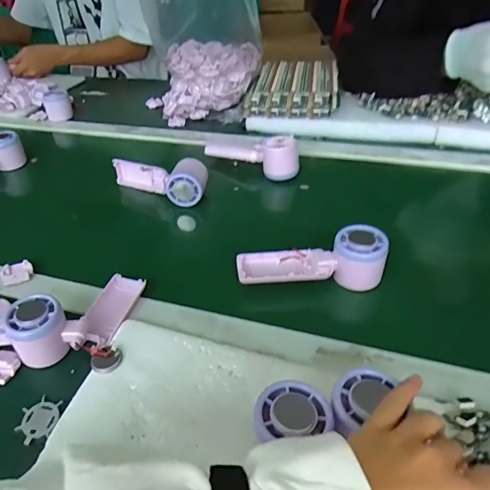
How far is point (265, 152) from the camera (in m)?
0.688
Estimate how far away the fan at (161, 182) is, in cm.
67.7
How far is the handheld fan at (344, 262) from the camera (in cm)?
49.2
